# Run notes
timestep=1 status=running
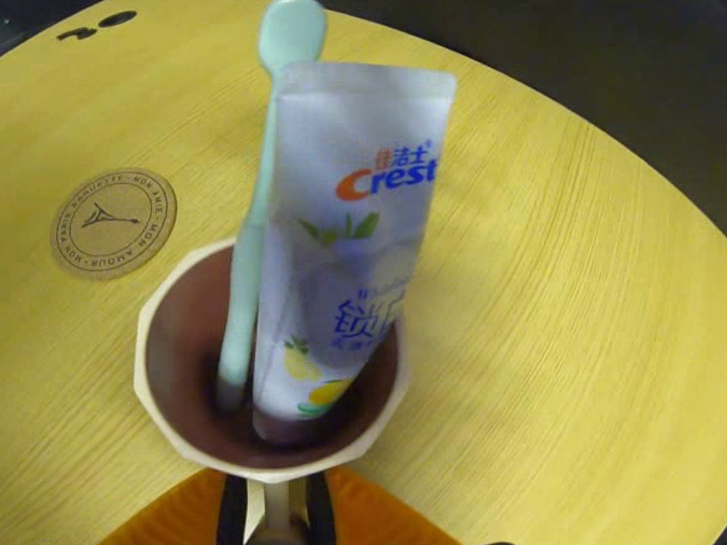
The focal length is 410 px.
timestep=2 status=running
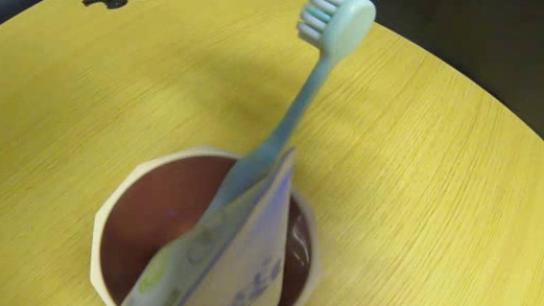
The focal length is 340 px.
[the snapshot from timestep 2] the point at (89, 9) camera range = 386 mm
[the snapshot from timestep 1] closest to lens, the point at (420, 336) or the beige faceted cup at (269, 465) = the beige faceted cup at (269, 465)
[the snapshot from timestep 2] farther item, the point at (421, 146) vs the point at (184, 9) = the point at (184, 9)
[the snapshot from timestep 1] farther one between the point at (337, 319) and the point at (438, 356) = the point at (438, 356)
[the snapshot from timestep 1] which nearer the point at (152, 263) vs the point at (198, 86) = the point at (152, 263)
